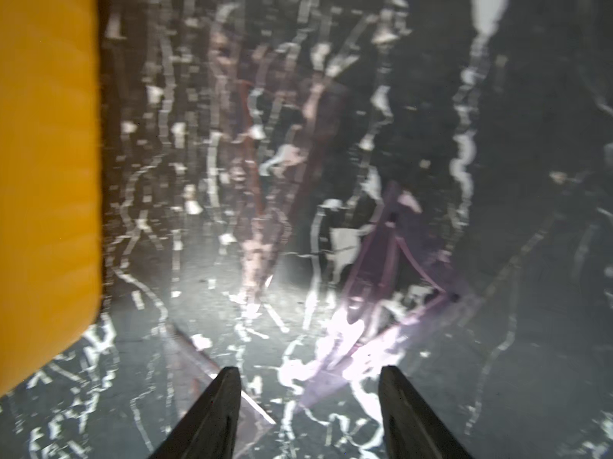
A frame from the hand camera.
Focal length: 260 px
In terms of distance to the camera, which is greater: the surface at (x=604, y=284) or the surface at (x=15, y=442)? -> the surface at (x=15, y=442)
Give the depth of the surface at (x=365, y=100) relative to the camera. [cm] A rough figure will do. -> about 11 cm
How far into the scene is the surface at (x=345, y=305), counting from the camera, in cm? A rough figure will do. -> about 13 cm
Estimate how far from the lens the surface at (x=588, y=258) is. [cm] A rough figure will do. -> about 11 cm
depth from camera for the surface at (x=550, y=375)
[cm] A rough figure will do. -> about 12 cm
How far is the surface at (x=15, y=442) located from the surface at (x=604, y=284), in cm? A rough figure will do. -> about 38 cm
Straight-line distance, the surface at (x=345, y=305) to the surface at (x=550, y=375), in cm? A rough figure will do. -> about 10 cm
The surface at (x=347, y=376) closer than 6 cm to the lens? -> no
